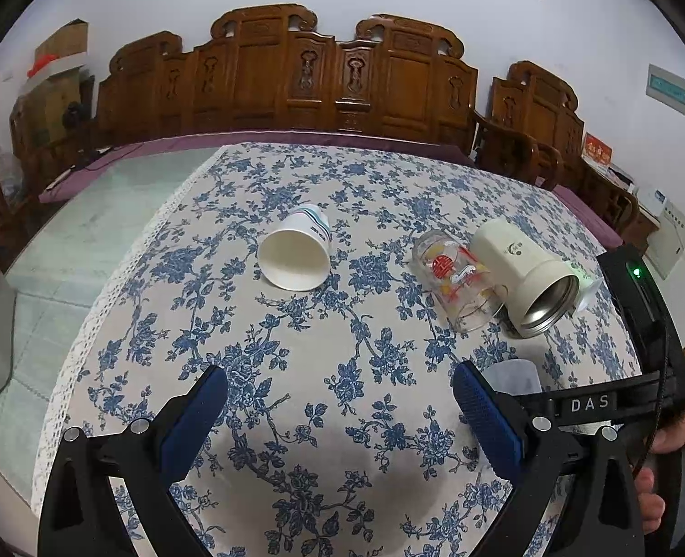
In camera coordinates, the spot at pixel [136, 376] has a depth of 7 inches.
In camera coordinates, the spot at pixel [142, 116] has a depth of 41 inches.
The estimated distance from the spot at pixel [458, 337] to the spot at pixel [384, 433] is 5 inches.
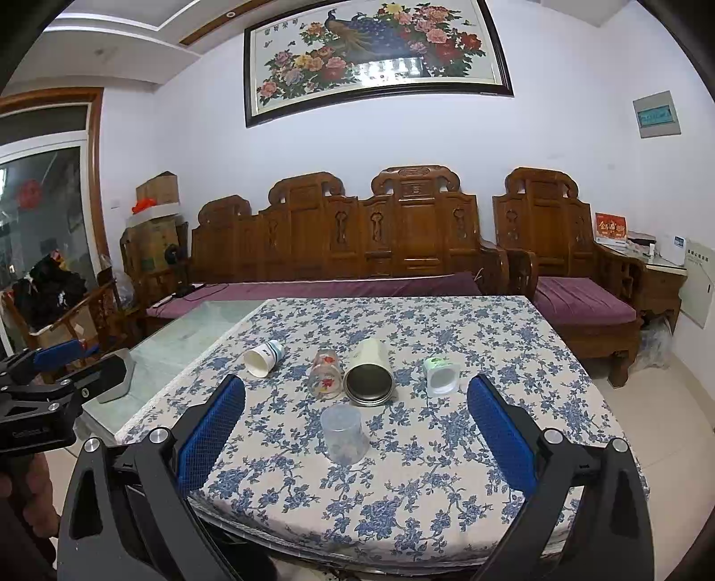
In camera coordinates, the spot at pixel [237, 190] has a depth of 71 inches.
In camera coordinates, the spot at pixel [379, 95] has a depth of 53 inches.
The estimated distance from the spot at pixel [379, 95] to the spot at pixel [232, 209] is 51 inches.
